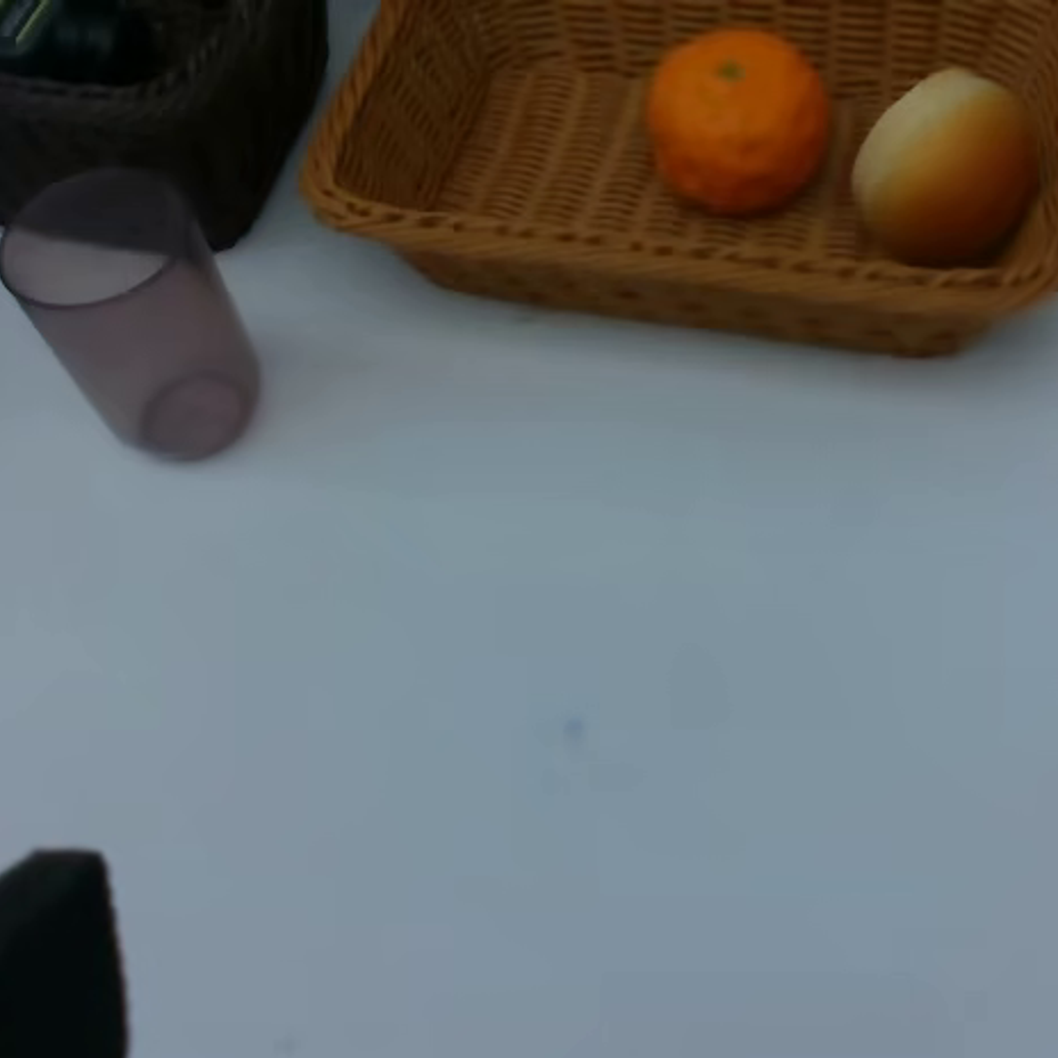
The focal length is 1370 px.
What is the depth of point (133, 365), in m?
0.493
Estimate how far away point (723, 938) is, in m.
0.426
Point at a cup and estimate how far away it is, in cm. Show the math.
Position in the image: (126, 315)
Endpoints: (53, 185), (236, 441)
Apparent size = √((236 − 53)² + (441 − 185)²) = 315 px
True size ≈ 11.4 cm
Distance from the camera = focal length × true size ÷ apparent size = 1370 × 11.4 ÷ 315 = 49.6 cm
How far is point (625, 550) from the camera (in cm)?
51.0
